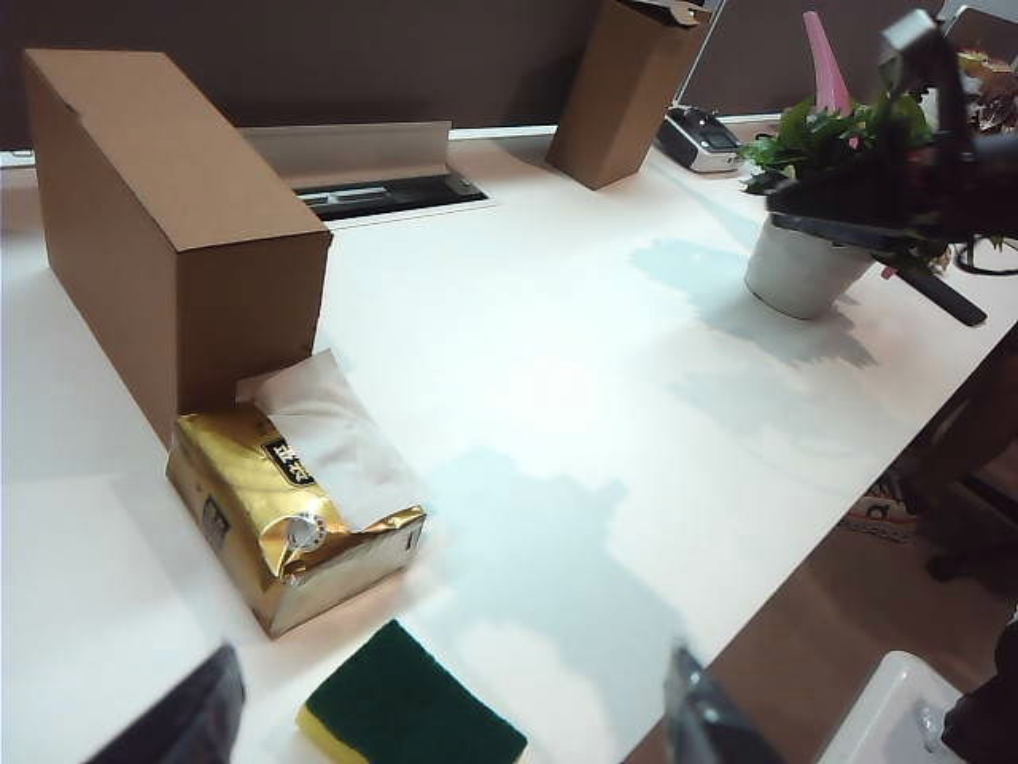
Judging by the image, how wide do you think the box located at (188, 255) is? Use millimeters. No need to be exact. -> About 253 millimetres
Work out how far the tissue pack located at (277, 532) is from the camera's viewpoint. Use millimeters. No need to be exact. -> About 403 millimetres
